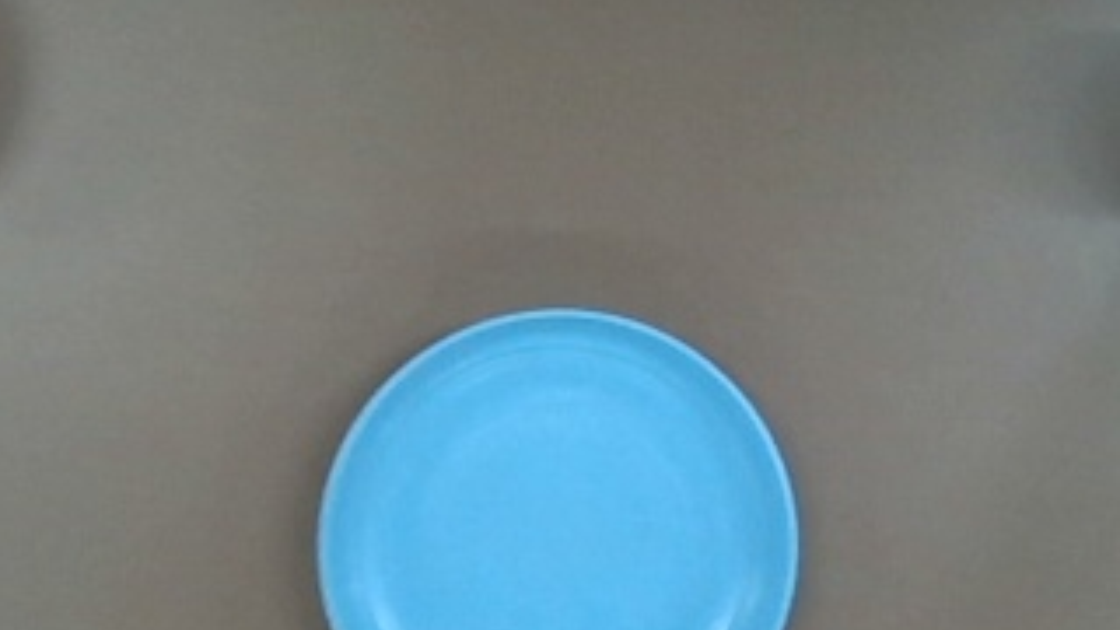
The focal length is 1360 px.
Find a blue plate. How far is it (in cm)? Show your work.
Location: (561, 509)
Endpoints: (320, 547), (796, 547)
Size in pixels = 796 − 320 = 476 px
True size ≈ 20.0 cm
Depth = focal length × true size ÷ size in pixels = 1360 × 20.0 ÷ 476 = 57.1 cm
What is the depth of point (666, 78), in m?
0.58
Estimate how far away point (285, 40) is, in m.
0.57
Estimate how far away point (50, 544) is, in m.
0.58
